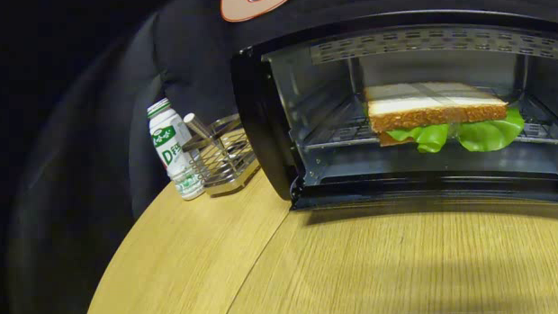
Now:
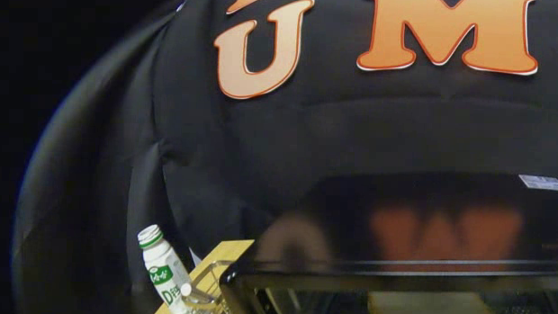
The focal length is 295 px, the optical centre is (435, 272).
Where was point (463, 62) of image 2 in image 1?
out of view
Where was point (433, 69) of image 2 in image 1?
out of view
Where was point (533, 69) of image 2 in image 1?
out of view
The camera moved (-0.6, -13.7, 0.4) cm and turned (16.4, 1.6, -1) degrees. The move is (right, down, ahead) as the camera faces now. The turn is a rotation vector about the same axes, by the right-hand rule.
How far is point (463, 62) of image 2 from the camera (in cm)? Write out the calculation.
Match in image 1: out of view, so can't triangulate
Depth: about 41.0 cm
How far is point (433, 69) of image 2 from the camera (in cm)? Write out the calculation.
Match in image 1: out of view, so can't triangulate
Depth: about 42.3 cm
